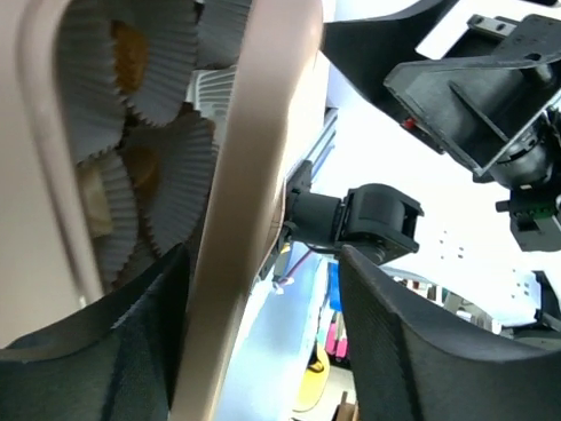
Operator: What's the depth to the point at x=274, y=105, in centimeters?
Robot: Approx. 8.7 cm
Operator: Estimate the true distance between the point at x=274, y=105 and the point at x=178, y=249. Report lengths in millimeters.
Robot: Approx. 64 mm
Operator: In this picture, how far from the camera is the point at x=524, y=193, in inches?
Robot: Approx. 14.3 in
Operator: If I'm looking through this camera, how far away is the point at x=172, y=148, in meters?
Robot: Approx. 0.230 m
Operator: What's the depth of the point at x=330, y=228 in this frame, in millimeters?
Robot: Approx. 513 mm
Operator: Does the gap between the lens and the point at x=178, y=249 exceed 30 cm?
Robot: No
